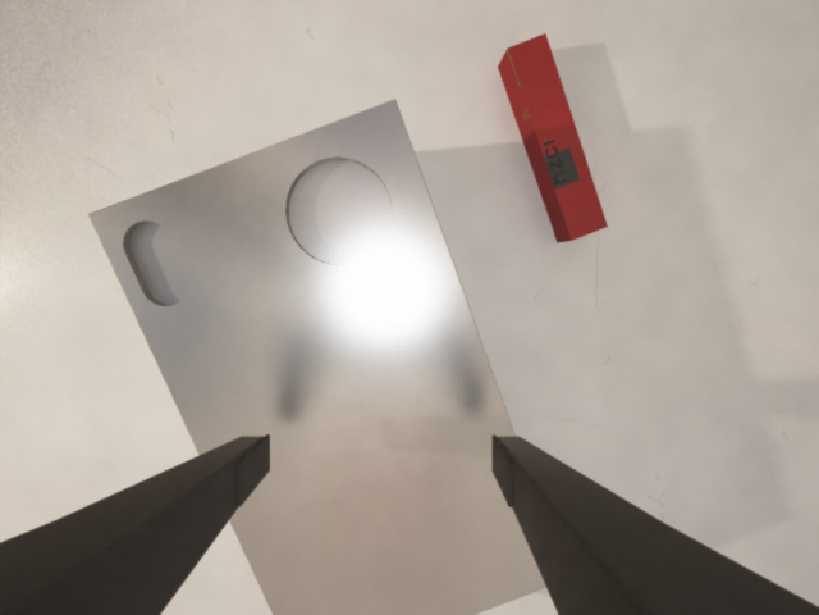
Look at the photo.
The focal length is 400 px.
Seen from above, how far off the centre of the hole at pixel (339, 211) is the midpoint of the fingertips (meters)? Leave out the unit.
0.083
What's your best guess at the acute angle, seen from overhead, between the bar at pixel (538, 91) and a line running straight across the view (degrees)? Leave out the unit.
69
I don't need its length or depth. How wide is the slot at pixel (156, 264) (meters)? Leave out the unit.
0.017
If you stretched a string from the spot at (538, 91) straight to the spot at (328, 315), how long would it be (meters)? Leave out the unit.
0.150
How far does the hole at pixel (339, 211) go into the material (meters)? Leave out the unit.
0.005
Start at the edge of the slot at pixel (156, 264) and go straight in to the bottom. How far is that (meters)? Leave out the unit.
0.004
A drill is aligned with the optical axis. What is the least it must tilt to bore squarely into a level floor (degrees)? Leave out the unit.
7
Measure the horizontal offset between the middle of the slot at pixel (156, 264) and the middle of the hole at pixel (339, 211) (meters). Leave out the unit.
0.069
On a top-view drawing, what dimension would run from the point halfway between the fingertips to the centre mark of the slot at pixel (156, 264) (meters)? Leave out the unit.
0.102
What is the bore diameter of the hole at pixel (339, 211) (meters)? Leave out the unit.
0.039
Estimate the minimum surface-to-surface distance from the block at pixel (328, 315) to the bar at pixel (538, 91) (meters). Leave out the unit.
0.067
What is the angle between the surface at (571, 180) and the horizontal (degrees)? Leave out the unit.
0
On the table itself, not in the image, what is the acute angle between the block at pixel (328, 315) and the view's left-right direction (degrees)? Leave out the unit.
70
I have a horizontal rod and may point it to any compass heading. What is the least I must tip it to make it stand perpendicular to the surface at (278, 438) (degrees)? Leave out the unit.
90
